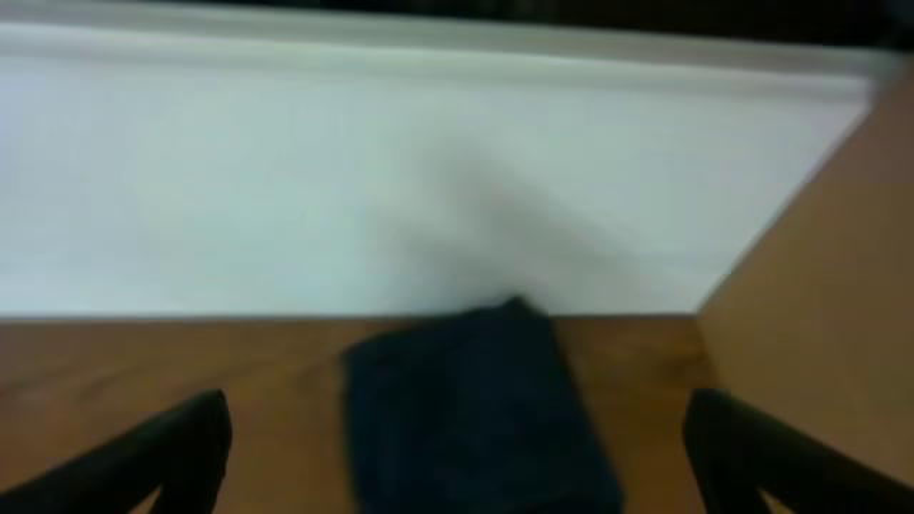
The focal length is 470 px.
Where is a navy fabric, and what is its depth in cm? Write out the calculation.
Pixel: (471, 437)
Opposite edges: (346, 415), (581, 405)
Span in the image = sqrt((581 - 346)^2 + (415 - 405)^2) = 235 px
Actual span ≈ 26.0 cm
Depth = focal length * actual span / span in the image = 470 * 26.0 / 235 = 52.0 cm
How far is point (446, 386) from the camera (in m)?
0.516
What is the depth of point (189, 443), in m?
0.081
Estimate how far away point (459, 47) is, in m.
0.360
